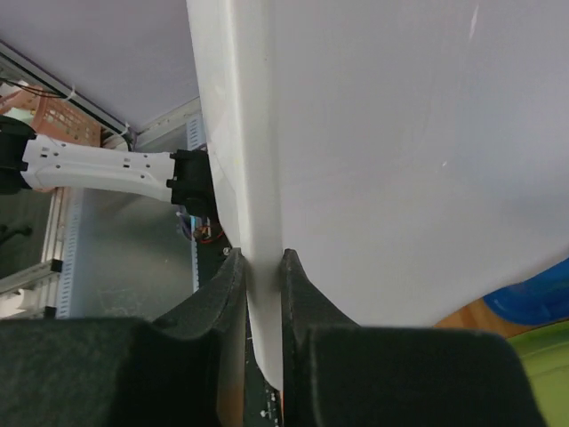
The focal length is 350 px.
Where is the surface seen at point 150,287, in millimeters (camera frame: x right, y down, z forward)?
(-253, 147, 664)

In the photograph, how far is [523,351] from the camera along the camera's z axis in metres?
0.342

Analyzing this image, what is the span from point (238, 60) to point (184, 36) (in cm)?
66.0

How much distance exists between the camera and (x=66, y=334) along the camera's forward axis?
33 mm

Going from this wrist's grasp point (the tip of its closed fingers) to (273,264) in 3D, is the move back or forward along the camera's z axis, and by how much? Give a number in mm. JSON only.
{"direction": "back", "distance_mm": 21}

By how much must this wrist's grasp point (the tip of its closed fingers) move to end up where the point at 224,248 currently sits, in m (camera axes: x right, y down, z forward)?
(-0.096, 0.046, 0.468)

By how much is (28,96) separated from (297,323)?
2.799 ft

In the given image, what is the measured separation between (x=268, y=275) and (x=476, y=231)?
0.230 m

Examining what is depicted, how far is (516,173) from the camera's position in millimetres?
289

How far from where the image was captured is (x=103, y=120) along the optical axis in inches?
30.57

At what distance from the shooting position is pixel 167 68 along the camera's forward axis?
2.341ft

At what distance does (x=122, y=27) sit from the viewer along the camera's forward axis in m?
0.619

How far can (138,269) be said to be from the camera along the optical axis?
695mm

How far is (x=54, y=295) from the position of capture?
0.783 metres

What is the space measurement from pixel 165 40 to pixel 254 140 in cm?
66.9

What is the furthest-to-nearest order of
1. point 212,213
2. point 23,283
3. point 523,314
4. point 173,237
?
point 23,283, point 173,237, point 212,213, point 523,314

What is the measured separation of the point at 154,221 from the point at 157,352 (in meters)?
0.727

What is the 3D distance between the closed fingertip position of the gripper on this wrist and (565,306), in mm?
402

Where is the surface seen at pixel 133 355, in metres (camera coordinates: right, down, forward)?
(-0.016, 0.015, 0.036)

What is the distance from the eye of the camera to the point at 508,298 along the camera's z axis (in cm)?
40.7

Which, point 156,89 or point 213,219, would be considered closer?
point 213,219

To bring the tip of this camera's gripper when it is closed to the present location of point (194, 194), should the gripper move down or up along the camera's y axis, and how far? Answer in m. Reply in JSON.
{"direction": "up", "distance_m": 0.045}

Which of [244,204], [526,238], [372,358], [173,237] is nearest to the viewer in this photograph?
[372,358]

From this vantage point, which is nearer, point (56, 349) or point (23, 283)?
point (56, 349)

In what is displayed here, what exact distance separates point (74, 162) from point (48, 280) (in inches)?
19.40

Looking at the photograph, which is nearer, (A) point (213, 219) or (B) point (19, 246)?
(A) point (213, 219)

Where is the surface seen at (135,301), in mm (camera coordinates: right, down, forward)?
(-285, 174, 669)
